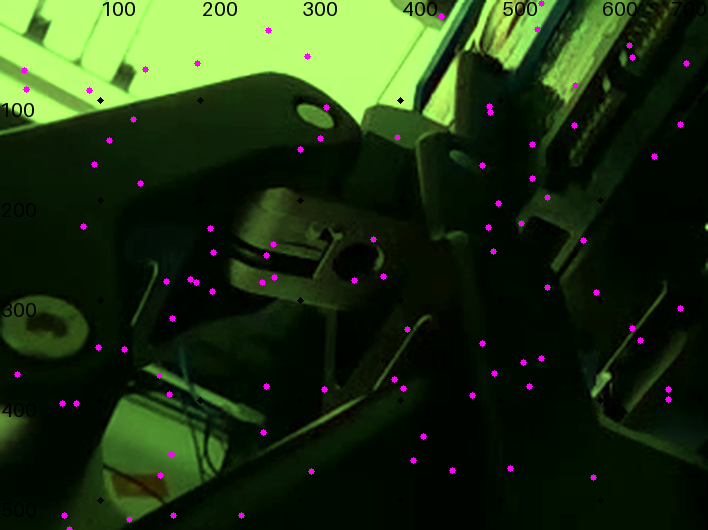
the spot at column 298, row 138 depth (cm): 10.8
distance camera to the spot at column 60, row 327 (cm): 7.6
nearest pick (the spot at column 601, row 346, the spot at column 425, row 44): spot at column 601, row 346
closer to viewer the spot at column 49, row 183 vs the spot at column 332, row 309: spot at column 49, row 183
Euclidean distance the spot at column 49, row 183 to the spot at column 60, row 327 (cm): 1.9
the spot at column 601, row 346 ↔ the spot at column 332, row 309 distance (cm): 4.2
